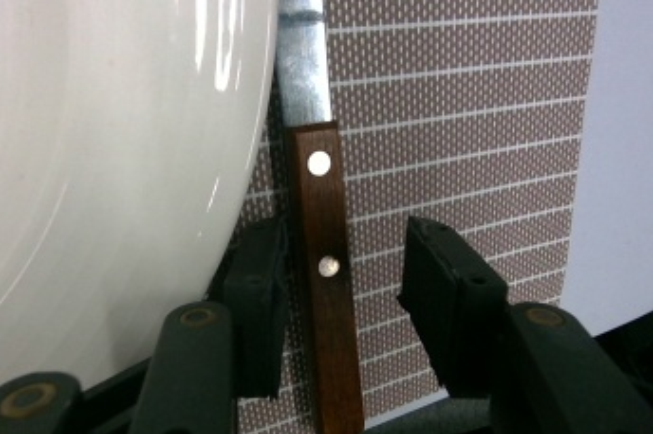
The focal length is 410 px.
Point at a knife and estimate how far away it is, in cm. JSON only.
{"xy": [300, 63], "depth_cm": 10.0}
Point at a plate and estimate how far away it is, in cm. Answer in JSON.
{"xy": [88, 101], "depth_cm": 6.4}
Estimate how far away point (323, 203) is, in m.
0.090
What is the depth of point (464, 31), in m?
0.115
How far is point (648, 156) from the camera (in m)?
0.158
